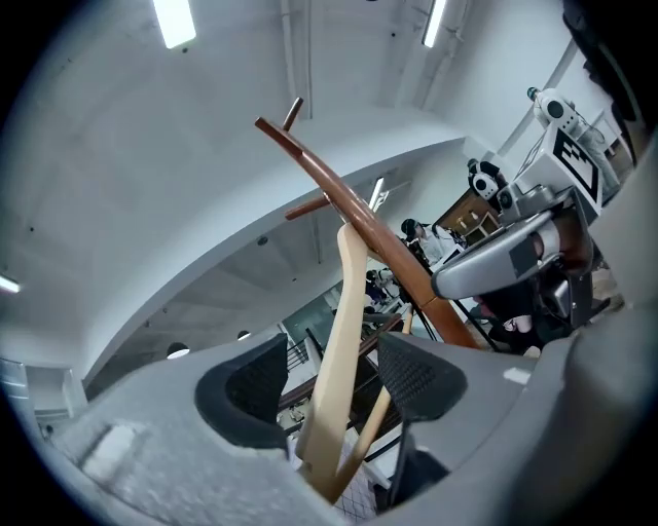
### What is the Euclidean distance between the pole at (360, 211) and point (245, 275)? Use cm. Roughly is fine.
413 centimetres.

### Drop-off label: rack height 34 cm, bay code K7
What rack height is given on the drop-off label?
34 cm

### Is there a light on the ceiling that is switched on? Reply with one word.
Yes

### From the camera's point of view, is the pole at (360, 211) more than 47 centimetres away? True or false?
False.

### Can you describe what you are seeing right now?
A pale wooden piece is between my black-tipped gripper fingers, in front of a brown wooden stand with pegs, in a white room with other robotic equipment and people in the background.

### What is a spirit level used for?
Checking whether a surface is level

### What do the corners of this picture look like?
Dark, from the fisheye lens

